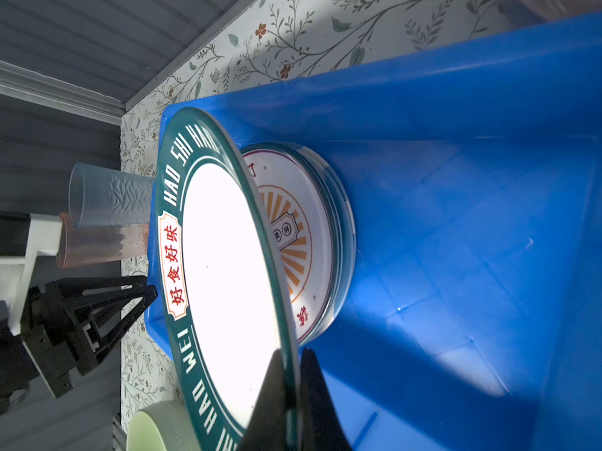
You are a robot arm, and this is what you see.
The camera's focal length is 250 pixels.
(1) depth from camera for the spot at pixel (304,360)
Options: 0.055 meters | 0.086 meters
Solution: 0.086 meters
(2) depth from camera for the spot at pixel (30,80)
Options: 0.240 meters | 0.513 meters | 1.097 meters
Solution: 0.513 meters
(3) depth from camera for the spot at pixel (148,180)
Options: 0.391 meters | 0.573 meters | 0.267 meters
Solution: 0.391 meters
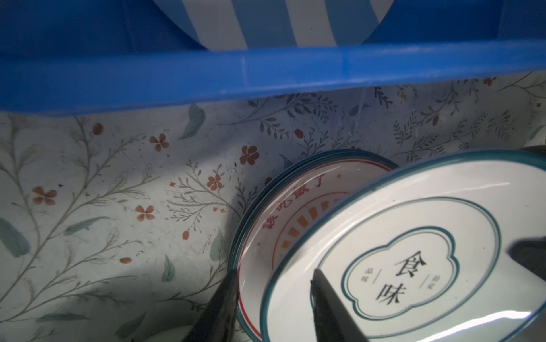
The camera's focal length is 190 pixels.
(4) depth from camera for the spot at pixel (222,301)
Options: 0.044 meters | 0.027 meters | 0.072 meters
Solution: 0.072 meters
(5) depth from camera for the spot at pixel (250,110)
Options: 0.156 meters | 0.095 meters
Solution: 0.156 meters
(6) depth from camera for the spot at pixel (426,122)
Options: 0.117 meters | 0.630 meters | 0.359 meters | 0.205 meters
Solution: 0.205 meters
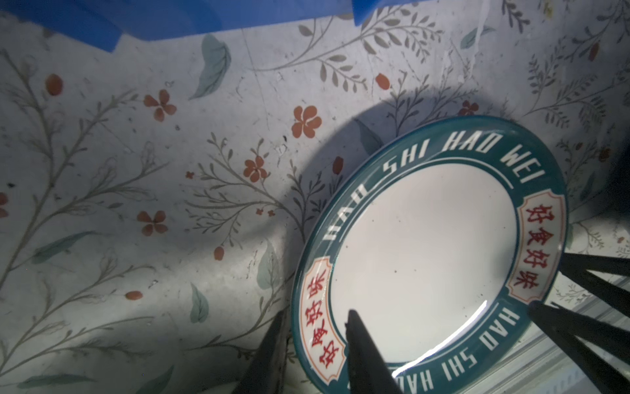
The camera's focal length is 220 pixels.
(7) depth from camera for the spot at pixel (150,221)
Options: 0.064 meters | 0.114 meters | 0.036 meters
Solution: 0.114 meters
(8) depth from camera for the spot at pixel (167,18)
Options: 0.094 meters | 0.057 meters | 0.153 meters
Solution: 0.094 meters
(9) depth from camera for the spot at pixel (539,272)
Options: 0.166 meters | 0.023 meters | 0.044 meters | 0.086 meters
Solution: 0.166 meters
